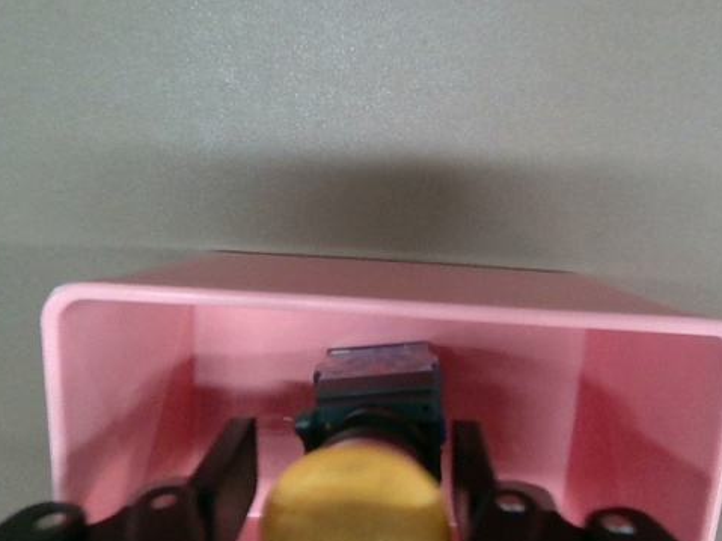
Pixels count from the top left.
Quick check: how far is the spot at (478,369) from the box at (392,302)?
A: 4.5 centimeters
B: 8.3 centimeters
B
Estimate how far from the lens the spot at (294,323) is.
A: 45.5 centimeters
B: 12.5 centimeters
C: 29.6 centimeters
D: 19.2 centimeters
D
how much further is the spot at (125,140) than the box at (392,302) from the cam
A: 10.3 centimeters
B: 3.4 centimeters
C: 5.9 centimeters
D: 17.8 centimeters
C
Please tell me the depth of the spot at (621,130) as seen from the camera.
A: 8.1 centimeters
B: 3.7 centimeters
C: 17.7 centimeters
D: 38.5 centimeters
C
Let me know whether the spot at (376,369) is farther from the camera than 10 centimeters.
A: No
B: Yes
B
Where along the depth axis is the spot at (478,369), counting from the camera?
A: 19.5 centimeters
B: 11.3 centimeters
C: 3.8 centimeters
D: 6.6 centimeters
A
